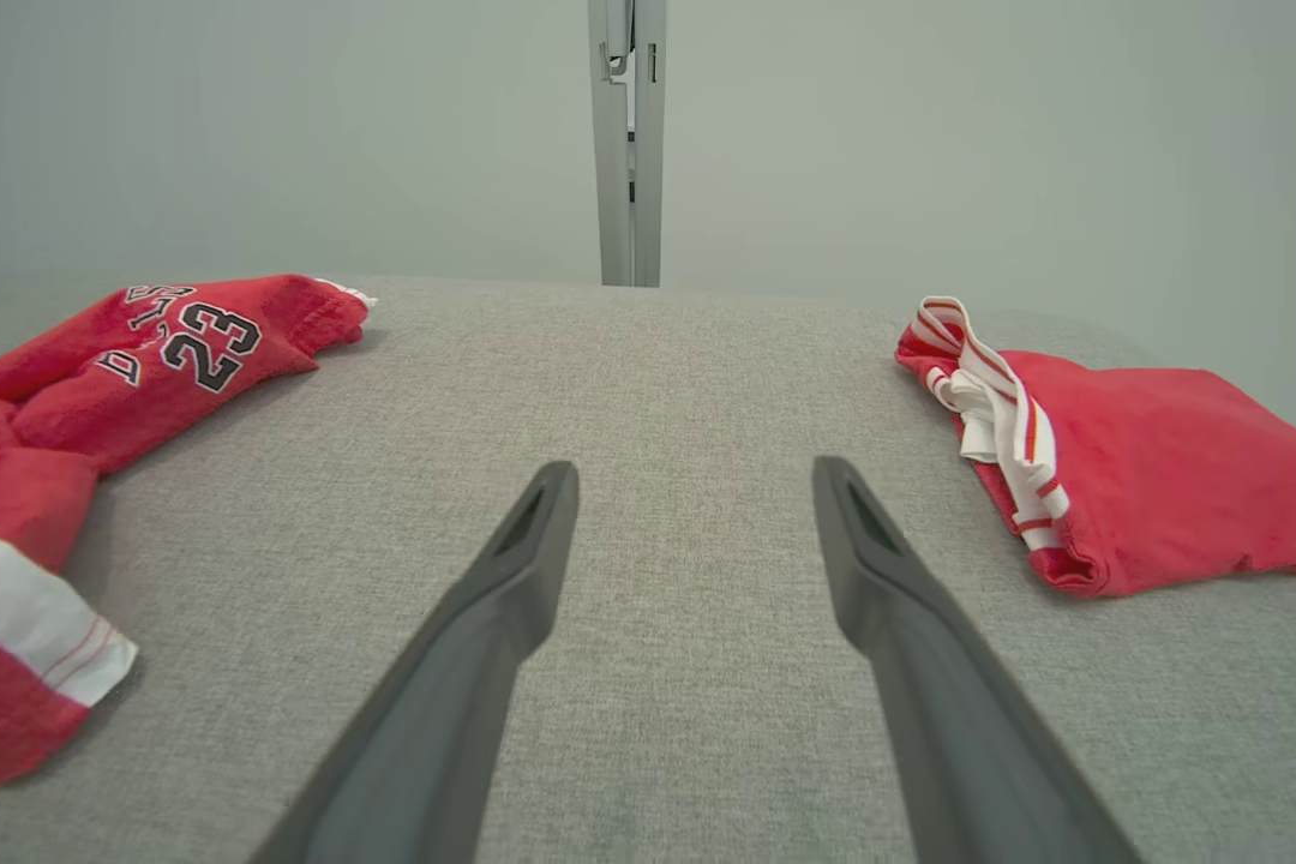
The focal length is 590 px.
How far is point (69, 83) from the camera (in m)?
0.642
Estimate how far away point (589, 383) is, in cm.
31.0
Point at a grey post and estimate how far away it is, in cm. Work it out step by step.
Location: (630, 144)
Endpoints: (595, 143), (661, 143)
Apparent size = 661 - 595 = 66 px
Physical size ≈ 7.3 cm
Distance = focal length * physical size / apparent size = 590 * 7.3 / 66 = 65.3 cm
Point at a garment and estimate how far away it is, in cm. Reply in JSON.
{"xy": [85, 383], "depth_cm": 22.3}
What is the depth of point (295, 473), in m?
0.247
